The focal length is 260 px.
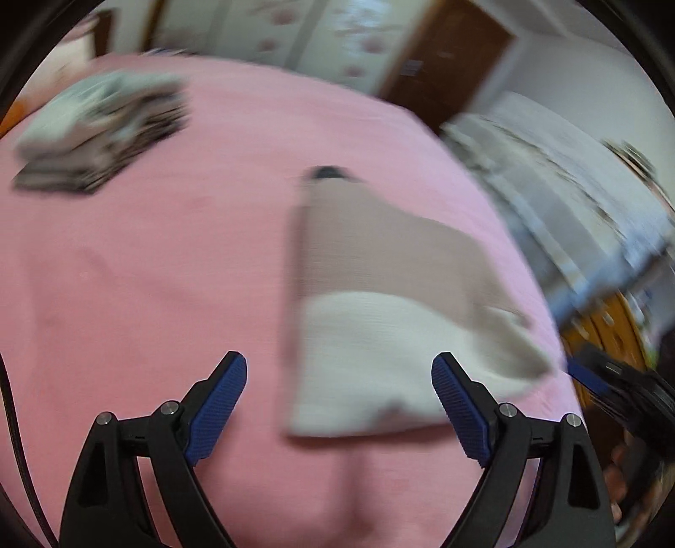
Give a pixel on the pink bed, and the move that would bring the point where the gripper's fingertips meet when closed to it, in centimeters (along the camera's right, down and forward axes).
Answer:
[148,274], offset (-15.9, -4.5, 4.8)

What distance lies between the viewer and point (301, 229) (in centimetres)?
28.0

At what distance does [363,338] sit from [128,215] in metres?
0.26

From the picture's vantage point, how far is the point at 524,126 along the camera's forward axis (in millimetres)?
1077

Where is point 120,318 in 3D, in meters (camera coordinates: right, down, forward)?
(-0.167, 0.025, 0.148)

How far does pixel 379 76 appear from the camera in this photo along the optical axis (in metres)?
1.53

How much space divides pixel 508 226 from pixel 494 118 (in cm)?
93.8

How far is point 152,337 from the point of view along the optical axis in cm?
15.3

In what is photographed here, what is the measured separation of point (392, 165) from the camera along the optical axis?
1.718ft

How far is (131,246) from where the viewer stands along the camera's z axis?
184 millimetres

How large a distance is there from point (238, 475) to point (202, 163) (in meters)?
0.36

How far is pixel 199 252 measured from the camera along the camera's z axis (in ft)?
0.69

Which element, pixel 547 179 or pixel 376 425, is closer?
pixel 376 425

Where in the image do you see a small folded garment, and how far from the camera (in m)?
(380, 270), 0.196 m

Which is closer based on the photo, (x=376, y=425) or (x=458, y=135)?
(x=376, y=425)

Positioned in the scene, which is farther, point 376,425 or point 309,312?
point 309,312

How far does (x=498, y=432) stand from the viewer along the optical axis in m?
0.06

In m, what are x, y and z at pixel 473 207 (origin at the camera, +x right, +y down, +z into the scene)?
(0.346, -0.198, 0.569)

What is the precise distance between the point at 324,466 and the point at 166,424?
0.420ft
